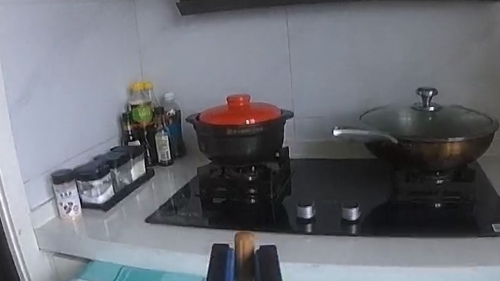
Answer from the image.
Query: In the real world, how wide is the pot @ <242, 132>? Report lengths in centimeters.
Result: 20.0 centimeters
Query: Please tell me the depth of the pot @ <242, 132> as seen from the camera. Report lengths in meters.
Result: 0.901 meters
